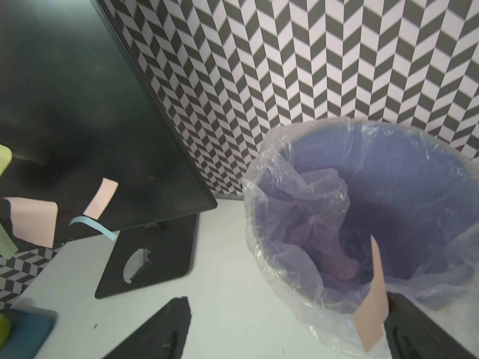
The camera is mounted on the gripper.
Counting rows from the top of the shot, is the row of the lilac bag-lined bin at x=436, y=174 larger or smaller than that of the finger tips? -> The row number is smaller for the lilac bag-lined bin at x=436, y=174.
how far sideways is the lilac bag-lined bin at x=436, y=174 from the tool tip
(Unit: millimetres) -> About 203 millimetres right, I think.
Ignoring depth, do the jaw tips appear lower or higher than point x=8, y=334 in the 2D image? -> In the 2D image, the jaw tips appear higher than point x=8, y=334.
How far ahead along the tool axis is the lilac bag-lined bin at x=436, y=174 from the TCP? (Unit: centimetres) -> About 16.9 centimetres, forward only.
